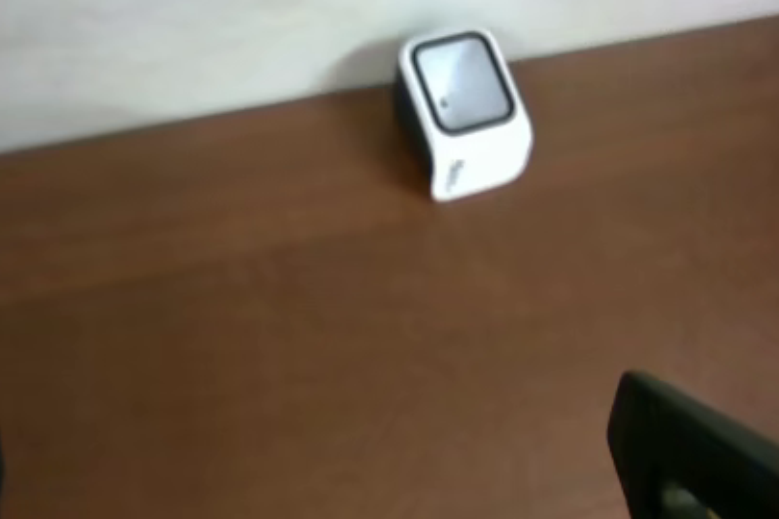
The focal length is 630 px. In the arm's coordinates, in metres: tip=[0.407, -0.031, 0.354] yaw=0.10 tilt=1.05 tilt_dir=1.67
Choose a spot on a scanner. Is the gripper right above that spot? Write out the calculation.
Scanner: at (464, 112)
Going straight down, the gripper lands: below the picture
Gap right in the picture ≈ 0.128 m
Gap up in the picture ≈ 0.317 m
Picture right, in the arm's axes = (cos(yaw), sin(yaw)) = (cos(0.10), sin(0.10)) = (0.995, 0.100)
Picture up, in the arm's axes = (-sin(yaw), cos(yaw)) = (-0.100, 0.995)
Move = gap right × picture right + gap up × picture up = 0.128 × (0.995, 0.100) + 0.317 × (-0.100, 0.995) = (0.096, 0.328) m
Goal = tip + move = (0.407, -0.031) + (0.096, 0.328) = (0.503, 0.297) m
Distance to move = √(0.096² + 0.328²) = 0.342 m
Lined up (within 0.02 m)? 0.342 ≥ 0.02, so no
